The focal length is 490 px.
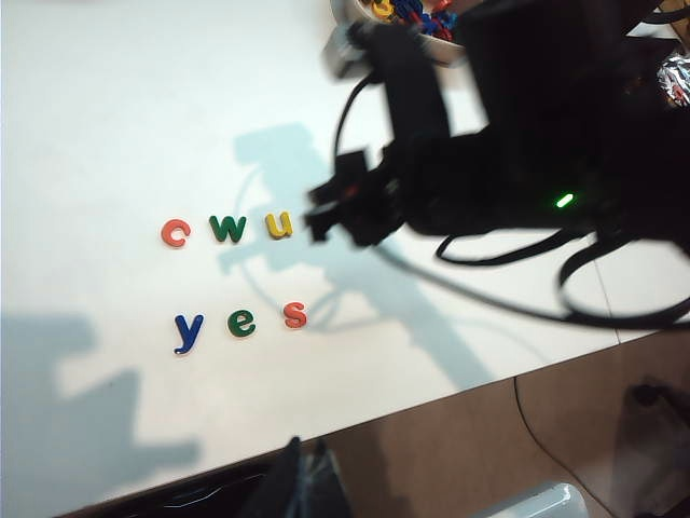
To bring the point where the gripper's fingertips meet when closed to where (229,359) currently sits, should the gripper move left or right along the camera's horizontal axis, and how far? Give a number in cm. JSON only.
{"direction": "left", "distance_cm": 9.9}

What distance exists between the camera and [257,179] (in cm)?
47.4

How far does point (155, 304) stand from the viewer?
40.9 cm

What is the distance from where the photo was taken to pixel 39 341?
1.216 ft

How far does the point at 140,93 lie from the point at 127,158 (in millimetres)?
66

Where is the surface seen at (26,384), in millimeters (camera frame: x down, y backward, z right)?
(91, -361, -241)

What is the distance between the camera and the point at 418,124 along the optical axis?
0.273m

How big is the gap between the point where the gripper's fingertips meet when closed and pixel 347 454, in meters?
1.227

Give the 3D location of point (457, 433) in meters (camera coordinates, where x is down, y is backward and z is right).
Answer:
(0.484, -1.374, 0.289)

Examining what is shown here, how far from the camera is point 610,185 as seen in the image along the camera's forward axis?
0.202 m

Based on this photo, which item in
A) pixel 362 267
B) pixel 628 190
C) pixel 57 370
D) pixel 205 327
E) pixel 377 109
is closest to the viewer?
pixel 628 190

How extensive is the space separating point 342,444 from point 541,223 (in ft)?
3.656

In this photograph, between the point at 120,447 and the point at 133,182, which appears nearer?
the point at 120,447

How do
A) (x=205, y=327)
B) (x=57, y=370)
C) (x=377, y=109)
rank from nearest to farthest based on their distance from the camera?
(x=57, y=370), (x=205, y=327), (x=377, y=109)

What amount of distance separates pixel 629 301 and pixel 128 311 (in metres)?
0.594

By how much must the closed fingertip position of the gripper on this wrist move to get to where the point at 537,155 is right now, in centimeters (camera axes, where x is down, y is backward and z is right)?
(-8.4, -12.1, 9.0)

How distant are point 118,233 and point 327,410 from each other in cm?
23.8

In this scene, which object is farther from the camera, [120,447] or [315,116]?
[315,116]

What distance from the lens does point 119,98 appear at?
43.9 cm

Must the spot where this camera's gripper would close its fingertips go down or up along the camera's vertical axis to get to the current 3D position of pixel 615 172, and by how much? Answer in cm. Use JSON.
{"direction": "up", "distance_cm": 7.4}

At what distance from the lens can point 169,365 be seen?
0.403 m

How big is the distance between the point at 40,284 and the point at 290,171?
0.236m

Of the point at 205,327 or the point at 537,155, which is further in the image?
the point at 205,327

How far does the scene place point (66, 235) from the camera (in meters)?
0.395

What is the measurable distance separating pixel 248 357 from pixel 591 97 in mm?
336

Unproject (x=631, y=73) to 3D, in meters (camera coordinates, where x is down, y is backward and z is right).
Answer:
(-0.070, -0.184, 0.104)

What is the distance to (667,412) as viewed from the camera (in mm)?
1736
